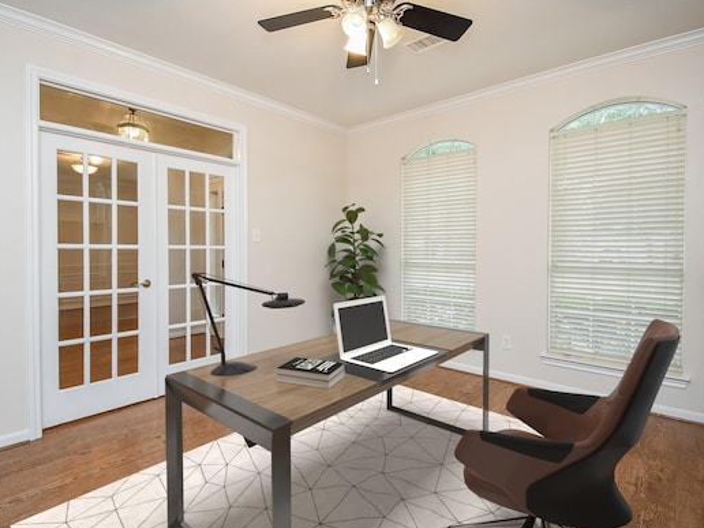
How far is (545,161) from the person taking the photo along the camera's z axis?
11.1 feet

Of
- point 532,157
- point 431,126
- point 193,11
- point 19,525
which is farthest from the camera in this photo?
point 431,126

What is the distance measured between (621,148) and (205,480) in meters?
3.58

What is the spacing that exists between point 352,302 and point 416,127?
2.78 metres

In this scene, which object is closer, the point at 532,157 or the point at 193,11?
the point at 193,11

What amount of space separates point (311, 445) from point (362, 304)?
102cm

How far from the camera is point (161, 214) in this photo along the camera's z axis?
3.16 metres

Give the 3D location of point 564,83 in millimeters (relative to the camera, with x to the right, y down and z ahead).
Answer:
(1720, -1465, 3272)

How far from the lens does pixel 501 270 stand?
363cm

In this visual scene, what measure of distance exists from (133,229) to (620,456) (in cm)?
319

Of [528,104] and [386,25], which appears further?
[528,104]

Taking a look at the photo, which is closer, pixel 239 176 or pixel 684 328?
pixel 684 328

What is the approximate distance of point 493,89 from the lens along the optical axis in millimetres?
3603

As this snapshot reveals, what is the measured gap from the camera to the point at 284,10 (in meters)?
2.36

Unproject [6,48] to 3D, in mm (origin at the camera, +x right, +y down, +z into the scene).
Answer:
(-2105, -1312, 2338)

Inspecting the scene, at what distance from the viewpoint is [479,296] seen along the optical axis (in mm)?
3778

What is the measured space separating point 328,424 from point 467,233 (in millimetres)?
2212

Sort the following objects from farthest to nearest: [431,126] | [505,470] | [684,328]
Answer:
1. [431,126]
2. [684,328]
3. [505,470]

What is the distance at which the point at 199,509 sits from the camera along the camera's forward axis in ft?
6.03

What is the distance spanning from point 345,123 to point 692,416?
13.2ft

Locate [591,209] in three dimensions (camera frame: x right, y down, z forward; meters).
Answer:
(1.88, -0.43, 3.18)

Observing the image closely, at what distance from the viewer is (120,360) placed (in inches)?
117

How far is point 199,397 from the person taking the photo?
147 cm
